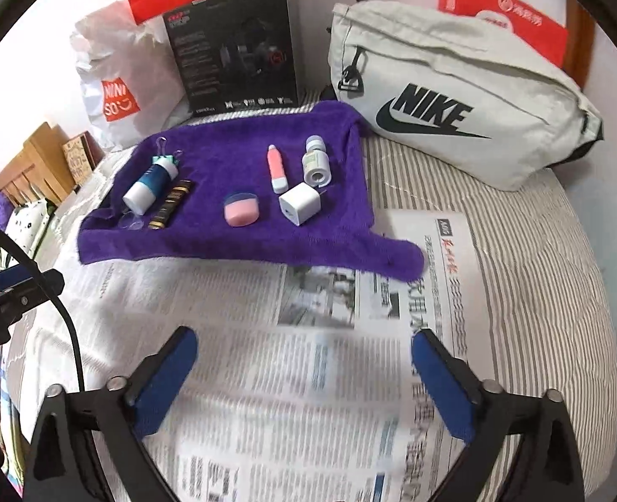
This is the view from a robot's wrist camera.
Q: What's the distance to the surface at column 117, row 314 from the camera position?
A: 20.9 cm
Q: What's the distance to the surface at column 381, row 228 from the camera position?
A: 23.9 cm
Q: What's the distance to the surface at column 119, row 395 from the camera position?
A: 5.4 cm
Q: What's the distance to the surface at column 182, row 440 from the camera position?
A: 13.9 cm
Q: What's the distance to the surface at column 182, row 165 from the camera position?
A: 32.8 cm
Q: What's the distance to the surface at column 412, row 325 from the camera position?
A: 18.5 cm
